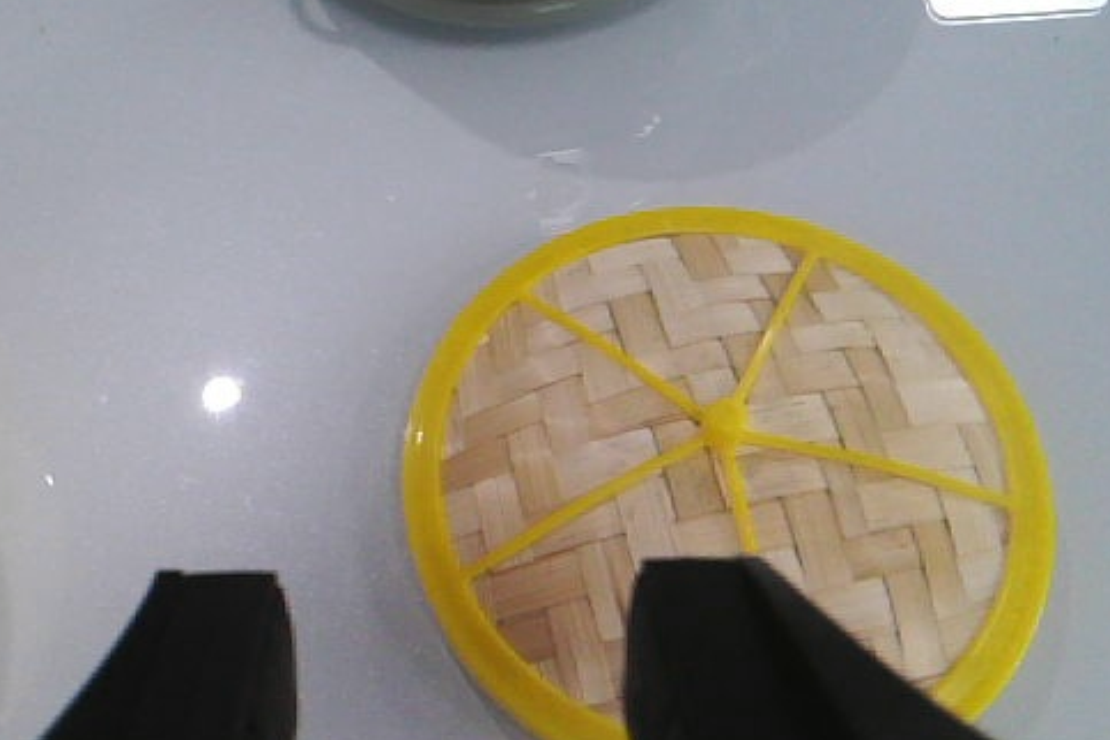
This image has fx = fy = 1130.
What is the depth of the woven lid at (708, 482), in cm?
39.0
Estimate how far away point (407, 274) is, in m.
0.469
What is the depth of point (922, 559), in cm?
36.5
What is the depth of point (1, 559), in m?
0.418
